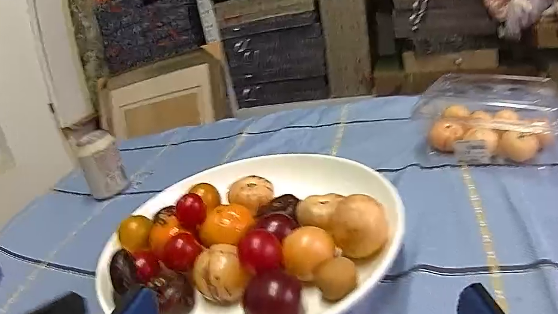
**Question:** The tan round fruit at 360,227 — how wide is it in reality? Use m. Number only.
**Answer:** 0.039

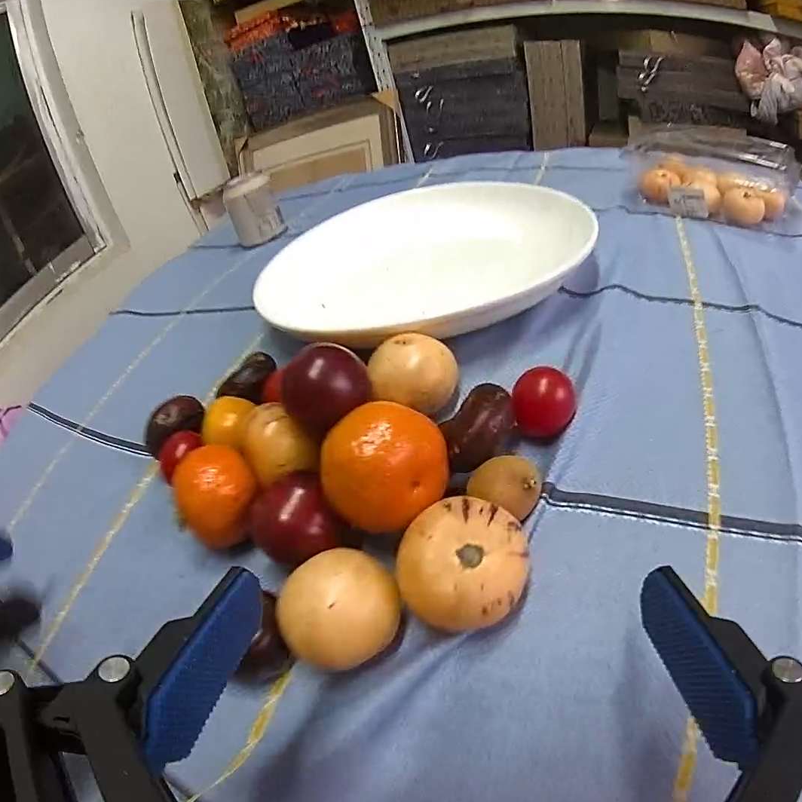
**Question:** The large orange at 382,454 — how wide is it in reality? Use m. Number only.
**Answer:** 0.048

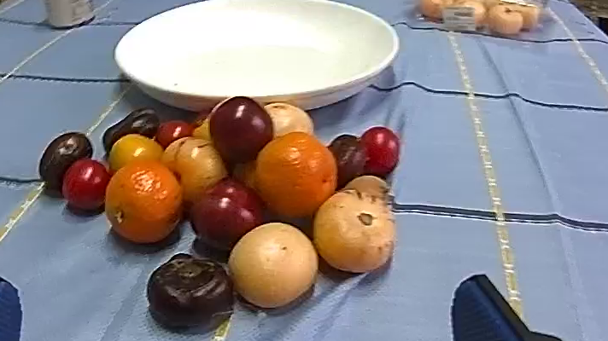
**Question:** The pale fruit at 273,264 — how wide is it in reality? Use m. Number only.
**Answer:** 0.043

